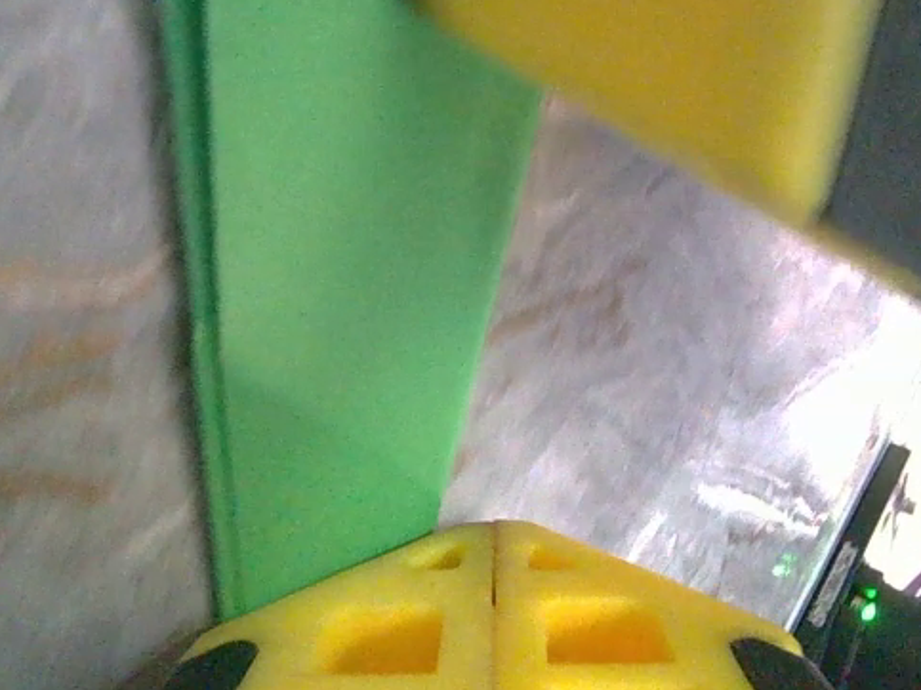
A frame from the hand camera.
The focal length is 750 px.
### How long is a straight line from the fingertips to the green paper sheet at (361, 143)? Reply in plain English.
From the fingertips, the distance to the green paper sheet at (361, 143) comes to 5.5 centimeters.

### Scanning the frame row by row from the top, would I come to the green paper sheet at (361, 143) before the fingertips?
Yes.

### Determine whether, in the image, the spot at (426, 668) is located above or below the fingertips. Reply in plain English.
The spot at (426, 668) appears below the fingertips in the image.

